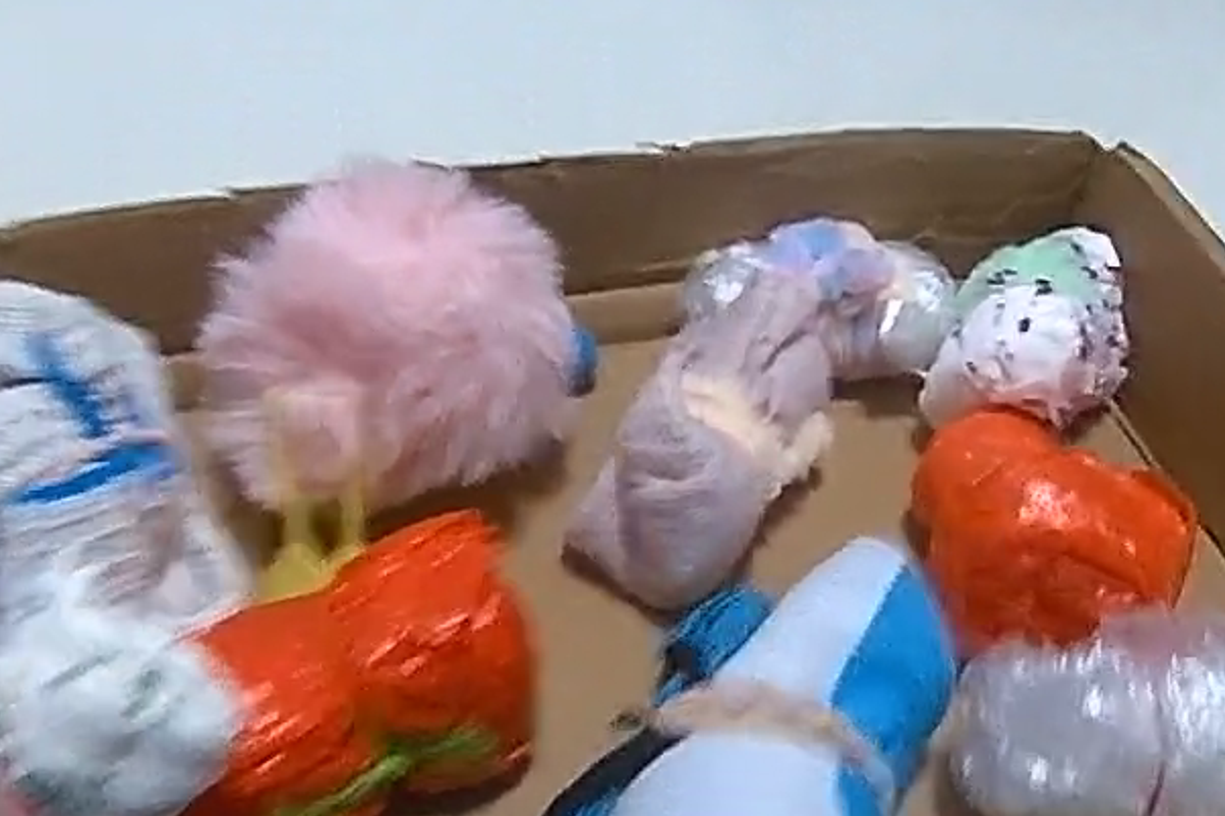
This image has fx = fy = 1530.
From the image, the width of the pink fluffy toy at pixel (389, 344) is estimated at 7.1 cm.
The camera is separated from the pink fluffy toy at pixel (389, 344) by 25.4 cm.
